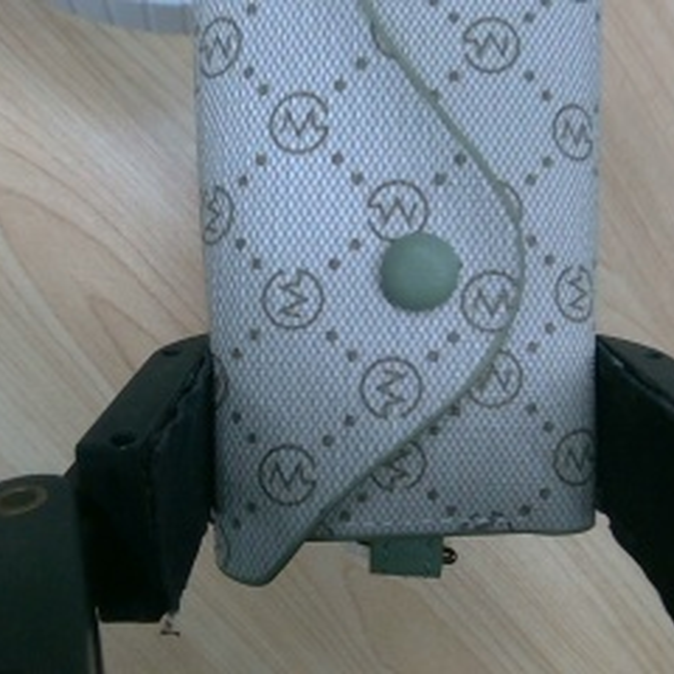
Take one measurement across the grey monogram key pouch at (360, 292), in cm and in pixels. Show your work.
Real size ≈ 5.4 cm
Edge pixels: (209, 292), (591, 292)
Apparent size = 591 − 209 = 382 px
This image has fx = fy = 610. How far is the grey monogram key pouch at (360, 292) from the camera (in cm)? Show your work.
Distance from the camera = focal length × real size ÷ apparent size = 610 × 5.4 ÷ 382 = 8.6 cm
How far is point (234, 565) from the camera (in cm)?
8.8
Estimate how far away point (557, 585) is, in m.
0.199
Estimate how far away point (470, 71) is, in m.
0.081
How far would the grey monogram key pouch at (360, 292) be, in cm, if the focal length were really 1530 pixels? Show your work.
Distance from the camera = focal length × real size ÷ apparent size = 1530 × 5.4 ÷ 382 = 21.6 cm
